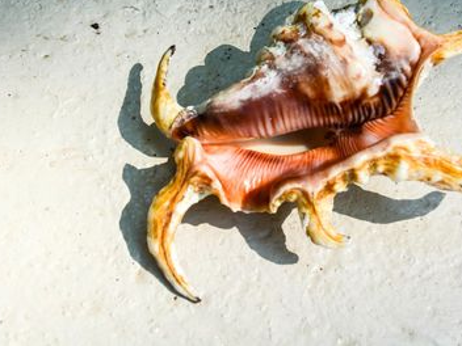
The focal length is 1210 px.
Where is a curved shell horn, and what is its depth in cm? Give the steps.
Location: (173, 215)
Opposite edges: (168, 281), (185, 138)
Apparent size = sqrt((185 - 168)^2 + (281 - 138)^2) = 144 px
True size ≈ 4.9 cm
Depth = focal length * true size / apparent size = 1210 * 4.9 / 144 = 41.2 cm
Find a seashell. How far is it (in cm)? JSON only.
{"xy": [318, 119], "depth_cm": 43.1}
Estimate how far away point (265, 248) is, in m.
0.430
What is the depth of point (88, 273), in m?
0.421
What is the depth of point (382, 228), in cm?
43.7
